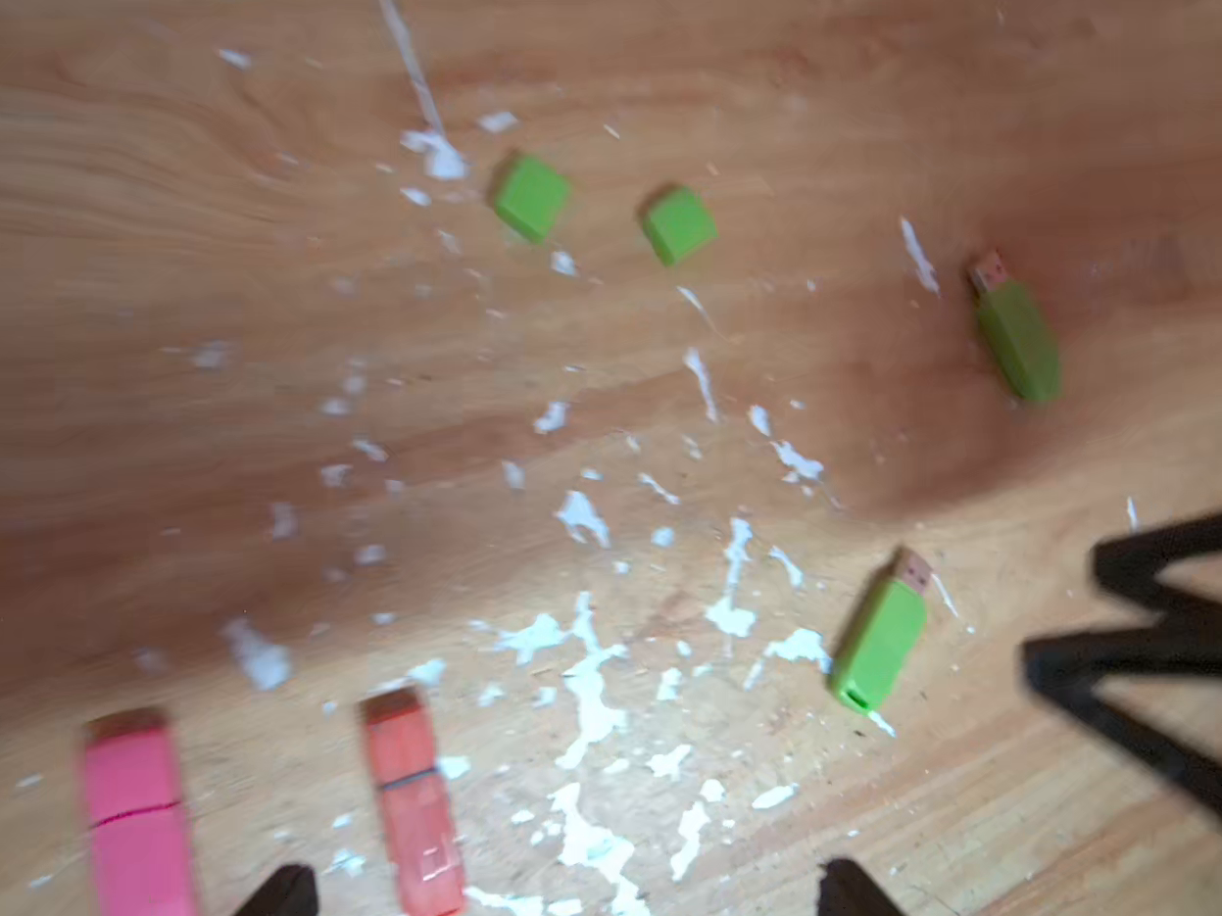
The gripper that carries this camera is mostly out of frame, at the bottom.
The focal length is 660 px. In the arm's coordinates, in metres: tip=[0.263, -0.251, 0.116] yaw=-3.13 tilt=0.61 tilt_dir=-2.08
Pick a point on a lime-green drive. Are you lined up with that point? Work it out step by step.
Lime-green drive: at (878, 638)
Spot straight below the gripper: (455, 732)
Gap right in the image ≈ 0.144 m
Gap up in the image ≈ 0.020 m
Image right, in the arm's axes = (cos(yaw), sin(yaw)) = (cos(-3.13), sin(-3.13)) = (-1.000, -0.012)
Image up, in the arm's axes = (-sin(yaw), cos(yaw)) = (0.012, -1.000)
Move = gap right × image right + gap up × image up = 0.144 × (-1.000, -0.012) + 0.020 × (0.012, -1.000) = (-0.144, -0.022) m
Target = tip + move = (0.263, -0.251) + (-0.144, -0.022) = (0.119, -0.273) m
Length of the move = √((-0.144)² + (-0.022)²) = 0.146 m
Lined up (within 0.02 m)? 0.146 ≥ 0.02, so no
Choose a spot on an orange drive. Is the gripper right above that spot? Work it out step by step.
Orange drive: at (415, 822)
Spot straight below the gripper: (455, 732)
Gap right in the image ≈ -0.012 m
Gap up in the image ≈ -0.019 m
Image right, in the arm's axes = (cos(yaw), sin(yaw)) = (cos(-3.13), sin(-3.13)) = (-1.000, -0.012)
Image up, in the arm's axes = (-sin(yaw), cos(yaw)) = (0.012, -1.000)
Move = gap right × image right + gap up × image up = -0.012 × (-1.000, -0.012) + (-0.019) × (0.012, -1.000) = (0.012, 0.019) m
Target = tip + move = (0.263, -0.251) + (0.012, 0.019) = (0.275, -0.232) m
Length of the move = √(0.012² + 0.019²) = 0.022 m
Lined up (within 0.02 m)? 0.022 ≥ 0.02, so no
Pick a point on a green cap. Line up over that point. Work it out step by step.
Green cap: at (530, 195)
Spot straight below the gripper: (455, 732)
Gap right in the image ≈ 0.020 m
Gap up in the image ≈ 0.147 m
Image right, in the arm's axes = (cos(yaw), sin(yaw)) = (cos(-3.13), sin(-3.13)) = (-1.000, -0.012)
Image up, in the arm's axes = (-sin(yaw), cos(yaw)) = (0.012, -1.000)
Move = gap right × image right + gap up × image up = 0.020 × (-1.000, -0.012) + 0.147 × (0.012, -1.000) = (-0.018, -0.147) m
Target = tip + move = (0.263, -0.251) + (-0.018, -0.147) = (0.245, -0.398) m
Length of the move = √((-0.018)² + (-0.147)²) = 0.148 m
Lined up already (within 0.02 m)? 0.148 ≥ 0.02, so no
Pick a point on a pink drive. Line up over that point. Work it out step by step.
Pink drive: at (139, 852)
Spot straight below the gripper: (455, 732)
Gap right in the image ≈ -0.077 m
Gap up in the image ≈ -0.019 m
Image right, in the arm's axes = (cos(yaw), sin(yaw)) = (cos(-3.13), sin(-3.13)) = (-1.000, -0.012)
Image up, in the arm's axes = (-sin(yaw), cos(yaw)) = (0.012, -1.000)
Move = gap right × image right + gap up × image up = -0.077 × (-1.000, -0.012) + (-0.019) × (0.012, -1.000) = (0.077, 0.020) m
Target = tip + move = (0.263, -0.251) + (0.077, 0.020) = (0.340, -0.231) m
Length of the move = √(0.077² + 0.020²) = 0.080 m
Lined up already (within 0.02 m)? 0.080 ≥ 0.02, so no
